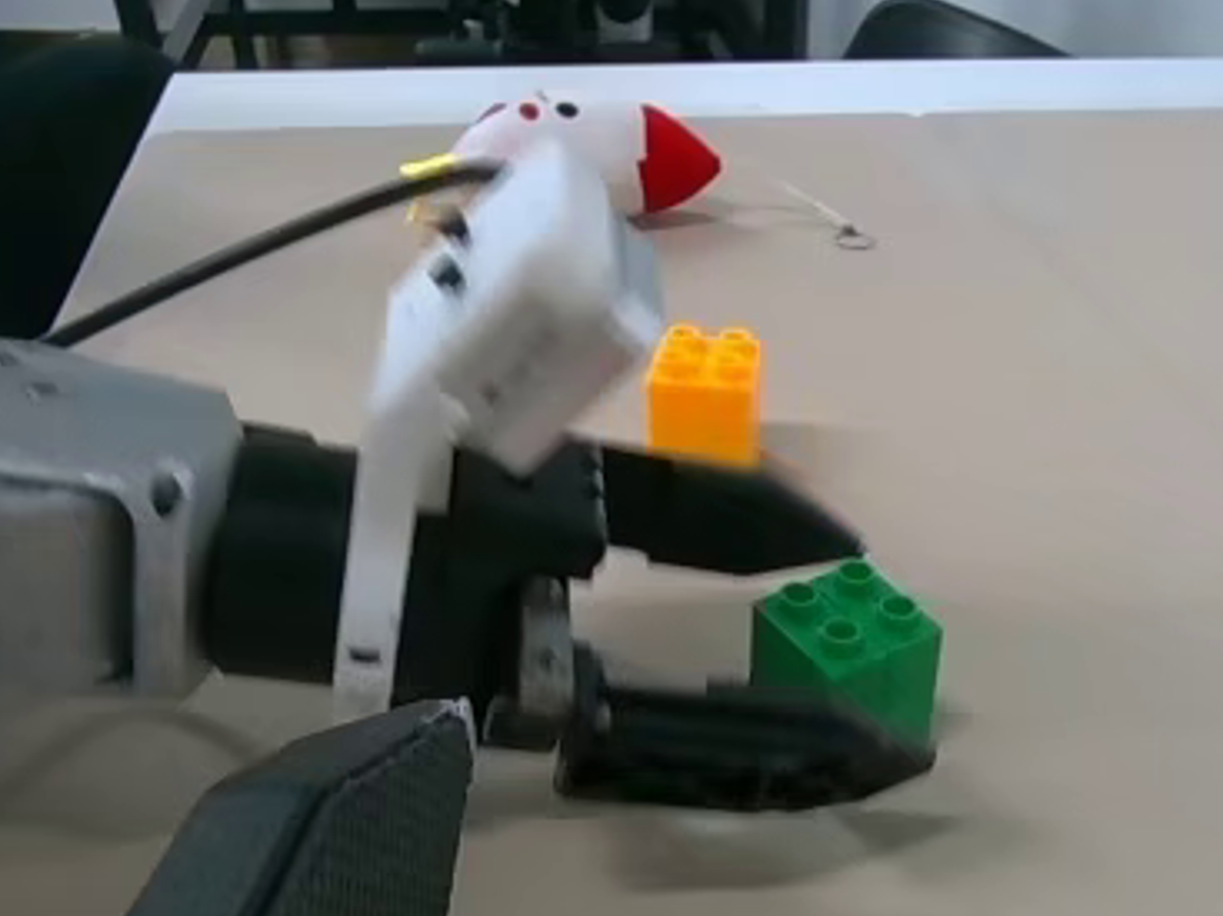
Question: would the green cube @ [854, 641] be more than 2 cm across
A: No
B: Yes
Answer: B

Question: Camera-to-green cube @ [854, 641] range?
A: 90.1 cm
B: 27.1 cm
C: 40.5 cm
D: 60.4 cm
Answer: B

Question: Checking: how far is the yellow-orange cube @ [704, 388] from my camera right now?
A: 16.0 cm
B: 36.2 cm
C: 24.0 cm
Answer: B

